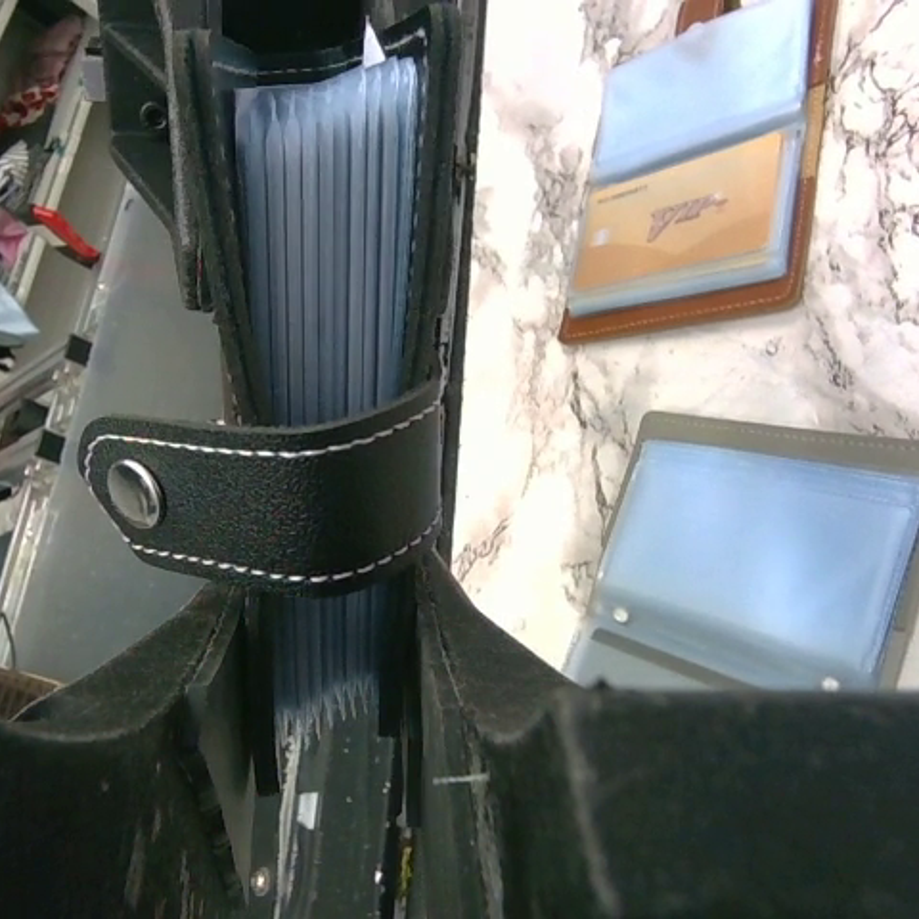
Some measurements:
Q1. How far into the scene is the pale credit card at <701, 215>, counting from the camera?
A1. 30.7 centimeters

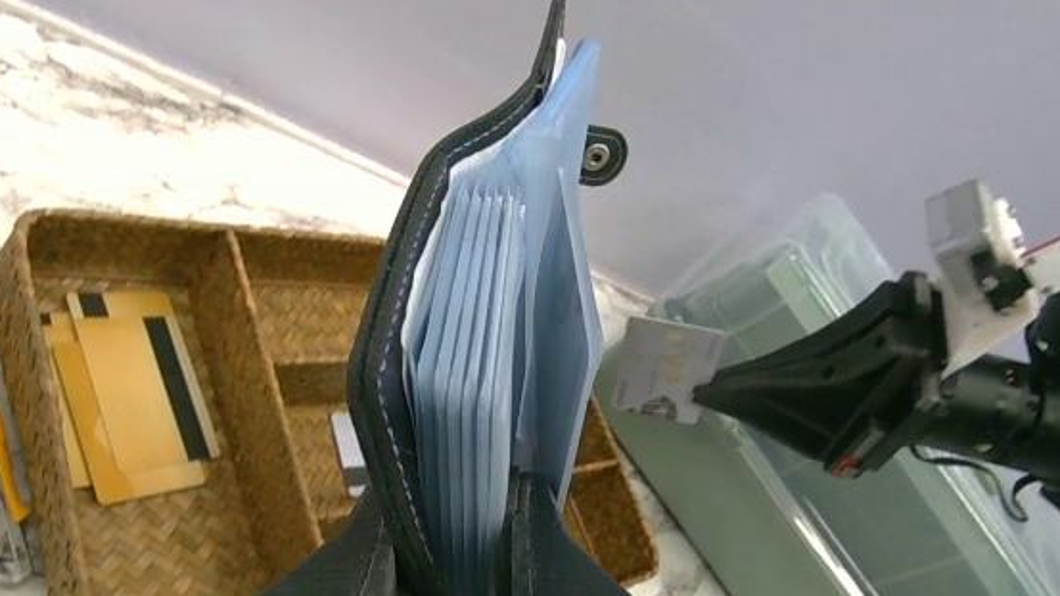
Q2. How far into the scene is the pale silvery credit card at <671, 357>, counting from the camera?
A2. 43.2 centimeters

